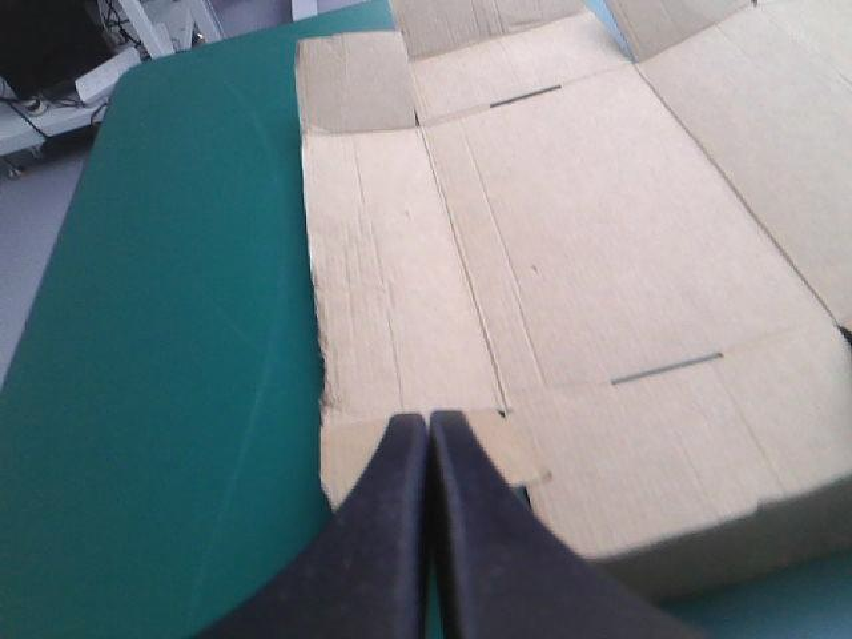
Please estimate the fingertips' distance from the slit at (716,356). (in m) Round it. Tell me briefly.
I estimate 0.28 m.
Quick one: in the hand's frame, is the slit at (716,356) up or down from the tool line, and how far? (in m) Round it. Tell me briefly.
Go 0.09 m down.
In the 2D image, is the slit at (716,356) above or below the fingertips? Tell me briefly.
In the 2D image, the slit at (716,356) is above the fingertips.
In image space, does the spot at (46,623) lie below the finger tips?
Yes.
